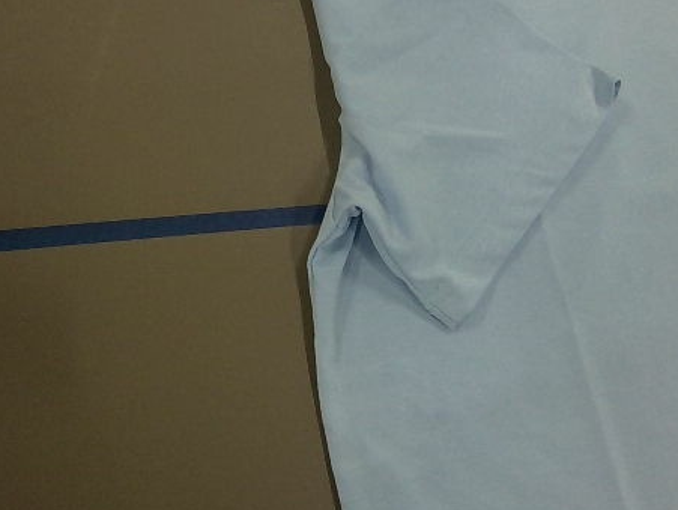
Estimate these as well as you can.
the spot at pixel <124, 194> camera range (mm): 329
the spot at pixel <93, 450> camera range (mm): 298
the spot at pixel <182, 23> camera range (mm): 360
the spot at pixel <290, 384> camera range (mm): 328
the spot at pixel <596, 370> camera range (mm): 370
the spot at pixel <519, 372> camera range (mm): 359
